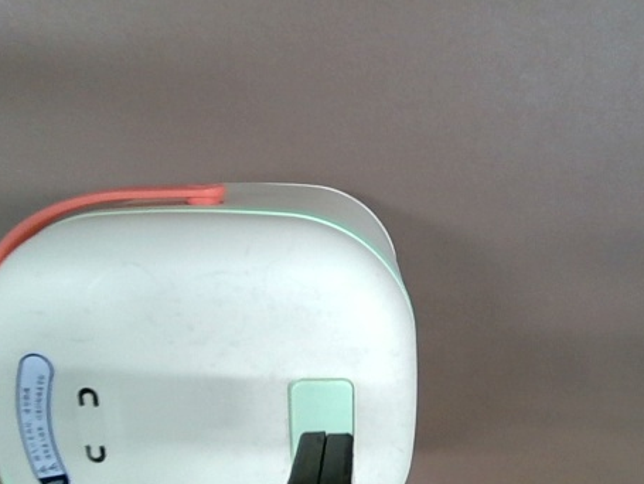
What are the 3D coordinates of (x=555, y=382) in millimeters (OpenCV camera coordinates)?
(174, 105, 390)

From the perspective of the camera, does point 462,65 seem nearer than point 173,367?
No

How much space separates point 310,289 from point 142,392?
0.079 m

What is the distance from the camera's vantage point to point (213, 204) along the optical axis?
0.241 meters

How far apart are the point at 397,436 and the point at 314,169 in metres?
0.207

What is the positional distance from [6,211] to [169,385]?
262mm

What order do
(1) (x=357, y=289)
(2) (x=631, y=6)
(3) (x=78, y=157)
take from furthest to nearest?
(3) (x=78, y=157), (2) (x=631, y=6), (1) (x=357, y=289)

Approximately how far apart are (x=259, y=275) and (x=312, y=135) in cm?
18.7

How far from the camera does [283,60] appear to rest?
364mm

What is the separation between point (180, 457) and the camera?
222 millimetres

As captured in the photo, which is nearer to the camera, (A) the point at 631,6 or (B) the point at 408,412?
(B) the point at 408,412

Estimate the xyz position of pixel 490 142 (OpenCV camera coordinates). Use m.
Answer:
(0.113, -0.067, 0.360)

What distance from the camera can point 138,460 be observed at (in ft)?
0.739

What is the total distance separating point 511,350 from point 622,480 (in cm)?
14.4

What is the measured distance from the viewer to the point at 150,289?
21.0 cm

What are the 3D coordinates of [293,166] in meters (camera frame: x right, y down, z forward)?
(-0.019, -0.051, 0.377)

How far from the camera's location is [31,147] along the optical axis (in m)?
0.393

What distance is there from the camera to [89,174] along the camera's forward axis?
393 millimetres

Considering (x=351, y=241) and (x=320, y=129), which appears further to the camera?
(x=320, y=129)

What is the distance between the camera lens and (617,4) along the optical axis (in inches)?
13.19

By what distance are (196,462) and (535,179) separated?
0.902ft

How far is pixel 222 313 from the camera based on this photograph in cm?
20.8

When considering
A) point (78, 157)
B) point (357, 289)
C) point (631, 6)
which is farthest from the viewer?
point (78, 157)
